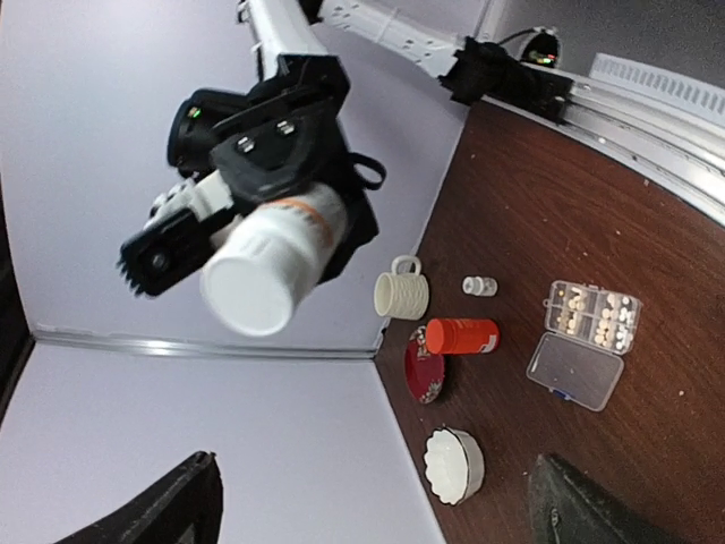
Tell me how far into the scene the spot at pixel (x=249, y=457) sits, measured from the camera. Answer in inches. 28.4 in
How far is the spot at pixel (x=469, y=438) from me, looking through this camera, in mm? 584 mm
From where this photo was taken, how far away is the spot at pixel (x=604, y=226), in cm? 39.9 cm
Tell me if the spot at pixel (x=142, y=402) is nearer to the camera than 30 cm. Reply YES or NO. NO
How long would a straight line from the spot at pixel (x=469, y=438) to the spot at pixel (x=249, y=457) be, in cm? 45.5 cm
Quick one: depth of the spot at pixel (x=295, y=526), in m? 0.619 m
